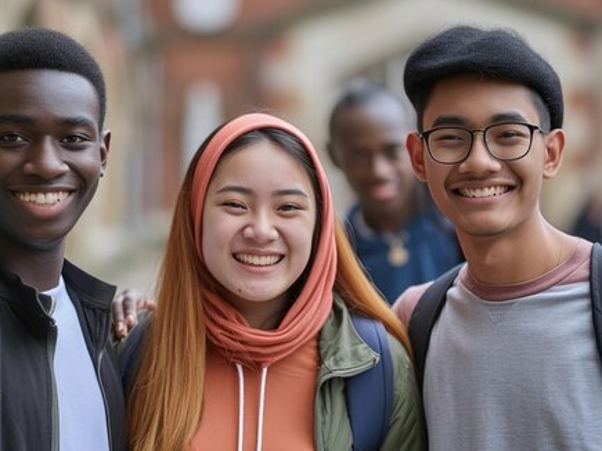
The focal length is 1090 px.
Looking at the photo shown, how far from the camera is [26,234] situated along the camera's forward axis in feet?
8.25

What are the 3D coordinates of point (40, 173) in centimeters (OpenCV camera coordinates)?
(-59, -12, 247)

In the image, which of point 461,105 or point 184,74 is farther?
point 184,74

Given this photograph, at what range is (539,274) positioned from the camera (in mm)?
2725

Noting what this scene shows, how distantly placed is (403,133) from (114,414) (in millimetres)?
2412

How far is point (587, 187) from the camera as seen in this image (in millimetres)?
19540

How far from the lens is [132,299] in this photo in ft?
10.2

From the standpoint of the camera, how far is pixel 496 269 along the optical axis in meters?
2.75

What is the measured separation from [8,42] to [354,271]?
1.14 meters

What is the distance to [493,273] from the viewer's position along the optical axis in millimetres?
2754

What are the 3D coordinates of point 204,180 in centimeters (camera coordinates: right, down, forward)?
(-26, -12, 293)

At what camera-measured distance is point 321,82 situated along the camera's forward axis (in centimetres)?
1974

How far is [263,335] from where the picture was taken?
286 cm

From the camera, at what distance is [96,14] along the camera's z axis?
15829mm

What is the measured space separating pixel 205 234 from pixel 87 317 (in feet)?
1.31

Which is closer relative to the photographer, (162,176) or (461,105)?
(461,105)

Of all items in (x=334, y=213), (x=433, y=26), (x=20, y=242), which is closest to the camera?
(x=20, y=242)

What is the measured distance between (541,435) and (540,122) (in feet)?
2.52

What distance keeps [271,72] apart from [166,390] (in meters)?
17.7

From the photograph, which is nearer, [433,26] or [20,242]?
[20,242]

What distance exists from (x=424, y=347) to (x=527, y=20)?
18057 mm

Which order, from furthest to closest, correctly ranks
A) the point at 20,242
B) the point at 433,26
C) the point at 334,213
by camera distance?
the point at 433,26 → the point at 334,213 → the point at 20,242

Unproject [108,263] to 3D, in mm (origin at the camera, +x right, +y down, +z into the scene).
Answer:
(-2727, 540, 15443)
